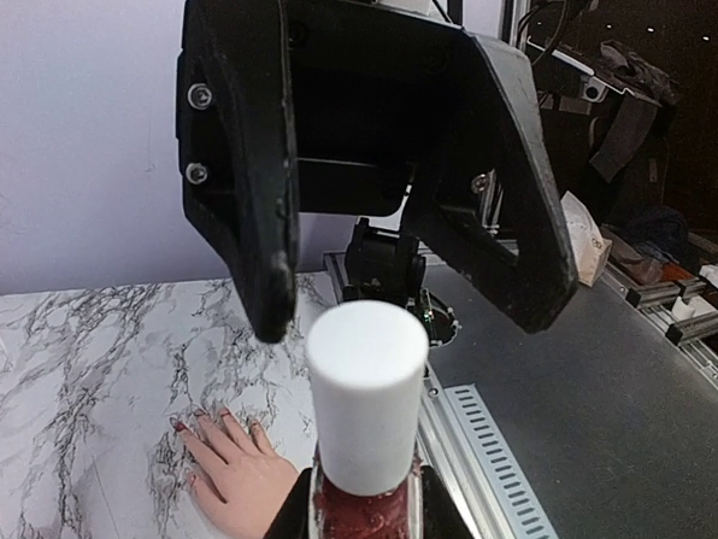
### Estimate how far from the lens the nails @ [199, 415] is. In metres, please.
The nails @ [199, 415] has a depth from the camera of 0.366 m.

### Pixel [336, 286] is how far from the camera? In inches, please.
The camera is separated from pixel [336, 286] by 24.5 in.

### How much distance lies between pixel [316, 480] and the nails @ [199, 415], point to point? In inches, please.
The actual distance between pixel [316, 480] and the nails @ [199, 415] is close to 13.8 in.

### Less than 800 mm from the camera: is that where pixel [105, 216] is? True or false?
True.

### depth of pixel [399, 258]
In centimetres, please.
From the lens, pixel [399, 258] is about 43.4 cm away.

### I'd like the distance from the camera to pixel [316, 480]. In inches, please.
The camera is separated from pixel [316, 480] by 2.7 in.

